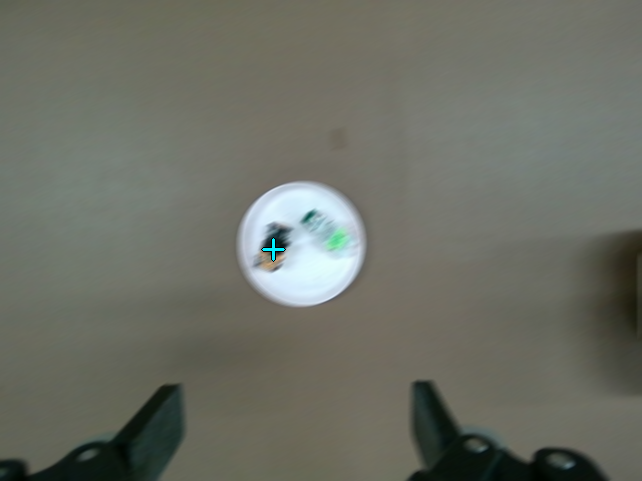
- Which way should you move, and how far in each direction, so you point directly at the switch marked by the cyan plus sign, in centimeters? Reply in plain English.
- The move is 6.5 cm to the left and 2.0 cm up.
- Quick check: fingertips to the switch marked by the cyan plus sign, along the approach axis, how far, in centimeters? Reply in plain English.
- Roughly 40.9 cm.
